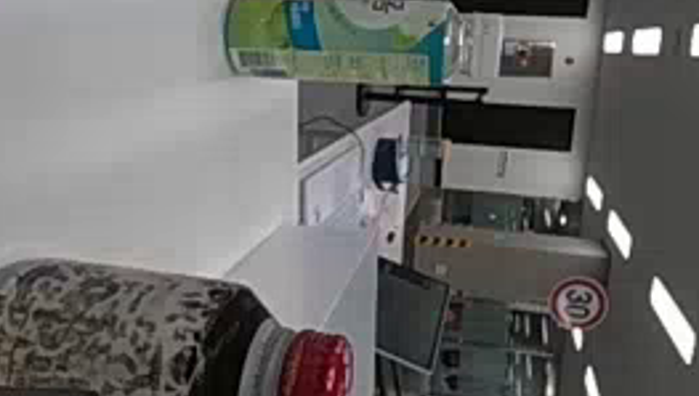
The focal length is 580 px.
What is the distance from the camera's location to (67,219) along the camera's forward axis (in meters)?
0.262

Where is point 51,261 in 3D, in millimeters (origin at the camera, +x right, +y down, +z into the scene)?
(-113, 24, 224)

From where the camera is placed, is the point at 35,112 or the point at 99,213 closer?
the point at 35,112

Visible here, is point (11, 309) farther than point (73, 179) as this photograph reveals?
No

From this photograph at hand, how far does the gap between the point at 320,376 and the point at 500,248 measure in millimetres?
8315

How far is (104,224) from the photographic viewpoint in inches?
11.26

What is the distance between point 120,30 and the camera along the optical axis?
0.926 ft

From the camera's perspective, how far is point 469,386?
11138 millimetres

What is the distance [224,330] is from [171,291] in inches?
1.01

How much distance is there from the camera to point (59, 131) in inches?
9.90

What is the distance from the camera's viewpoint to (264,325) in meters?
0.203

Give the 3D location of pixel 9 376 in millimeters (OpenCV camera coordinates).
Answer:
(-111, 59, 195)

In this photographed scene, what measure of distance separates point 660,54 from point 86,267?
7031mm

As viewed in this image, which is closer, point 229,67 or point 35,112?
point 35,112

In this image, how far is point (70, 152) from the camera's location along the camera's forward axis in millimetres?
258

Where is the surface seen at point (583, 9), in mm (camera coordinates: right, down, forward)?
(3964, -3200, 9429)

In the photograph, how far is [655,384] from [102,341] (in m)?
6.243

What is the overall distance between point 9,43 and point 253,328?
143mm

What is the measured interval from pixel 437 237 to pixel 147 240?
821.6cm

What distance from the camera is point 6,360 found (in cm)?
19.6

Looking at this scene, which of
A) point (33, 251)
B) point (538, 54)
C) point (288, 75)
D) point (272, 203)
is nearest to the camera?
point (33, 251)

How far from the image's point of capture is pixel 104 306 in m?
0.197

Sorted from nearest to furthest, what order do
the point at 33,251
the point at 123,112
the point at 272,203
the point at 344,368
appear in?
the point at 344,368 < the point at 33,251 < the point at 123,112 < the point at 272,203
